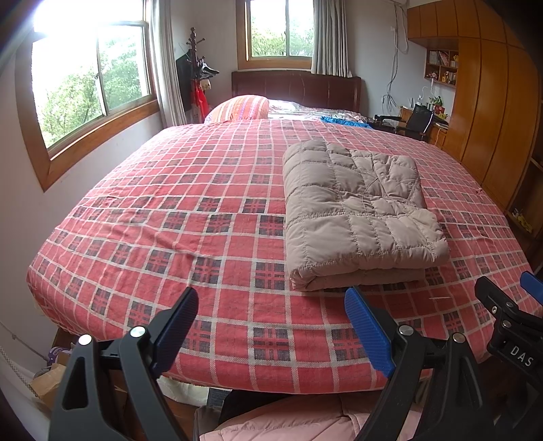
Question: How far is the spot at pixel (147, 75) from where the picture was taken, in feet? Tell me briefly.
Answer: The spot at pixel (147, 75) sits 4.6 feet from the camera.

Question: What is the depth value of the striped pillow at (238, 108), in feet? Use a full sentence.
Answer: The picture puts the striped pillow at (238, 108) at a depth of 4.8 feet.

Question: 5.7 feet: is the dark wooden headboard at (295, 88) farther than that from the camera? Reply YES or NO.
Answer: YES

Question: From where this photo was taken, how far away is the beige quilted coat at (360, 210), in feet? Use a full sentence.
Answer: In this image, the depth of the beige quilted coat at (360, 210) is roughly 0.8 feet.

Question: Range to the bed at (170, 210), in feet? Use a full sentence.
Answer: The camera sees the bed at (170, 210) at a depth of 1.3 feet.

Question: Which is closest to the camera between the spot at pixel (105, 150) and the coat stand at (197, 75)? Use a full sentence.
Answer: The spot at pixel (105, 150) and the coat stand at (197, 75) differ in depth, and the closer of them is the spot at pixel (105, 150).

Question: Need the farther of the spot at pixel (403, 107) and the spot at pixel (250, 336) from the camera. Use a full sentence.
Answer: Between the spot at pixel (403, 107) and the spot at pixel (250, 336), the one lying at greater depth is the spot at pixel (403, 107).

Question: How much distance separates the camera from the spot at pixel (288, 257), in feet? Use a full sentence.
Answer: Measured from the camera, the spot at pixel (288, 257) is 0.8 feet away.

